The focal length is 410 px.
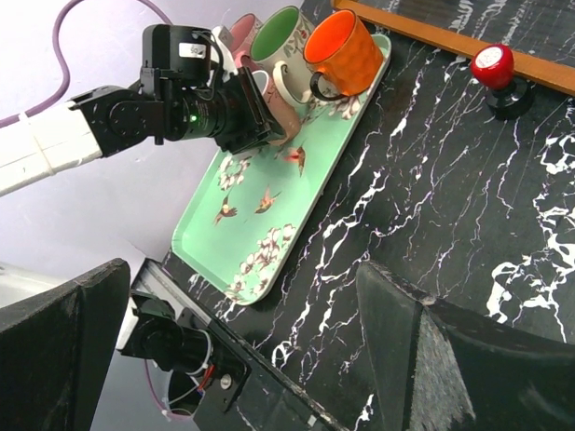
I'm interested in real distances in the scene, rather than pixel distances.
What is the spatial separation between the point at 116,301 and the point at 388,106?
0.50m

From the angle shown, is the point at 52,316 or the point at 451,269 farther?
the point at 451,269

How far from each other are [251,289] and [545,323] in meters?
0.36

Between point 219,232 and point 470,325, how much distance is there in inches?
24.67

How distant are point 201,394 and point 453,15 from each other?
2.041 feet

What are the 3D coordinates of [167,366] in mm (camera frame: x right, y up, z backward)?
(-160, -200, -521)

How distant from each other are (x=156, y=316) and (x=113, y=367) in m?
0.35

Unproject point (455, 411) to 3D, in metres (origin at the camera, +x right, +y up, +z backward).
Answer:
(0.032, -0.037, -0.078)

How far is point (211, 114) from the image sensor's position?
0.46 metres

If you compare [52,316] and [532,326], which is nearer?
[52,316]

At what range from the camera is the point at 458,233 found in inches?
16.51

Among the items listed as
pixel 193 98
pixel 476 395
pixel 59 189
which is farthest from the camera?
pixel 59 189

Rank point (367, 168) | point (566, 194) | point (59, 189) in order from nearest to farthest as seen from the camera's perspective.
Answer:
point (566, 194) < point (367, 168) < point (59, 189)

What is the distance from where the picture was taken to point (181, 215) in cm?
84.7

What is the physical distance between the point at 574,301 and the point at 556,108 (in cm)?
19.1

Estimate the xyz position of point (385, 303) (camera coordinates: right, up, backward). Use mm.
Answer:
(28, -25, -119)

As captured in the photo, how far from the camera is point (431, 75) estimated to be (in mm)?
530

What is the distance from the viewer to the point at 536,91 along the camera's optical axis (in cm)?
42.8

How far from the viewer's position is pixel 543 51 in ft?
1.45

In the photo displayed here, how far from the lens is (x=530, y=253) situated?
0.37 meters

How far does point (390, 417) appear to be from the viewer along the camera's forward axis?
0.12 metres

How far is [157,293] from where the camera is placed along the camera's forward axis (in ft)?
2.49

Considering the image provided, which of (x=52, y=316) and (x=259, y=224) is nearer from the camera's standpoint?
(x=52, y=316)
